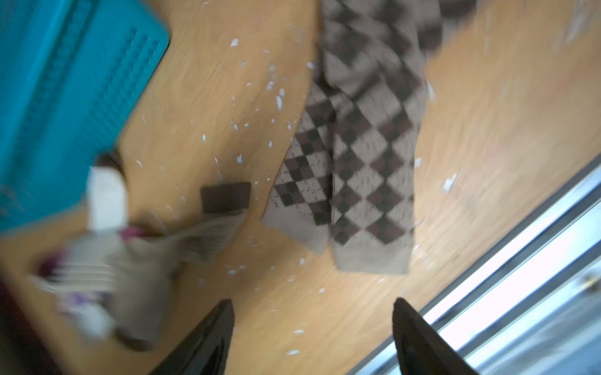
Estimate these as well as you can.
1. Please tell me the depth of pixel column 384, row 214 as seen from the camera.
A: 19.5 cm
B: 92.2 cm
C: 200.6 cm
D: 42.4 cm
A
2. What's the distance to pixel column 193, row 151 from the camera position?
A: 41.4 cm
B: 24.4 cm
B
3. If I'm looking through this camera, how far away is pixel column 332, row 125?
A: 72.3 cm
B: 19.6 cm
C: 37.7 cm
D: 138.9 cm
B
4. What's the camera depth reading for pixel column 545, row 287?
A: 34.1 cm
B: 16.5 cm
B
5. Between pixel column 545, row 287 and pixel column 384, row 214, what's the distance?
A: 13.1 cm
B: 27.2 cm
A
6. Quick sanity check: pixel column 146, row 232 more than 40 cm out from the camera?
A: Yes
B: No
B
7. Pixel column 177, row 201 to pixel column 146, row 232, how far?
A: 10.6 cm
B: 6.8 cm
B
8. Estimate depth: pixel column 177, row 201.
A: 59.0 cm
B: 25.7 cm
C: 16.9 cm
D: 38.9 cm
B
